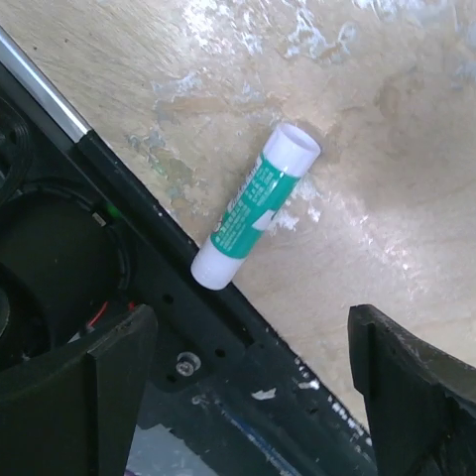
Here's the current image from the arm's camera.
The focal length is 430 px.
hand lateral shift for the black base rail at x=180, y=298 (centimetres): left: 4
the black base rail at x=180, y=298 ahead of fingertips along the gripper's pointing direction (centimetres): 4
